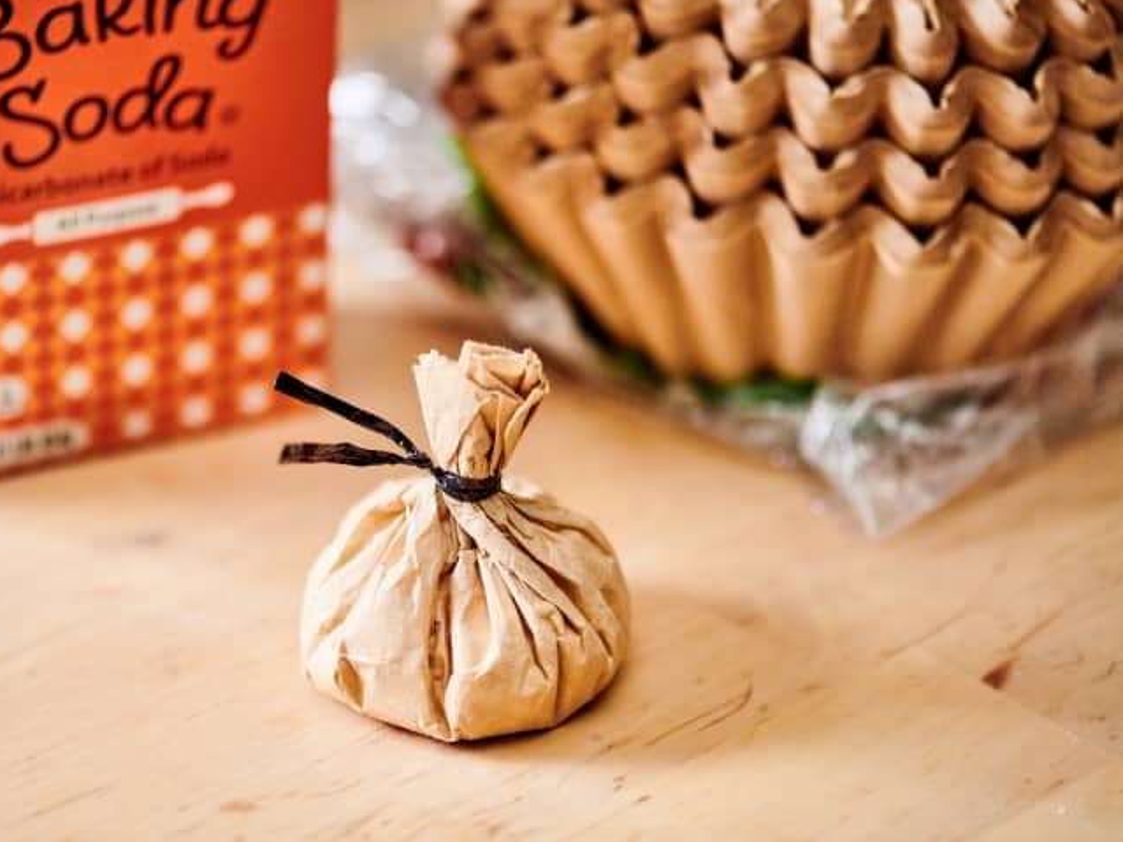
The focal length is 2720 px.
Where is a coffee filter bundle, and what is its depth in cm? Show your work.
Pixel: (461, 568)
Opposite edges: (429, 354), (485, 737)
Size in the image = √((485 - 429)² + (737 - 354)²) = 387 px
True size ≈ 7.1 cm
Distance = focal length × true size / size in the image = 2720 × 7.1 / 387 = 49.9 cm
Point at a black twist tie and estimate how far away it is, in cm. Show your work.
Pixel: (375, 456)
Opposite edges: (276, 391), (492, 496)
Size in the image = √((492 - 276)² + (496 - 391)²) = 240 px
True size ≈ 4.5 cm
Distance = focal length × true size / size in the image = 2720 × 4.5 / 240 = 51.0 cm
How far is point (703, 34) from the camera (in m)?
0.559
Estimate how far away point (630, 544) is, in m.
0.572
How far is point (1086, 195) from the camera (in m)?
0.560
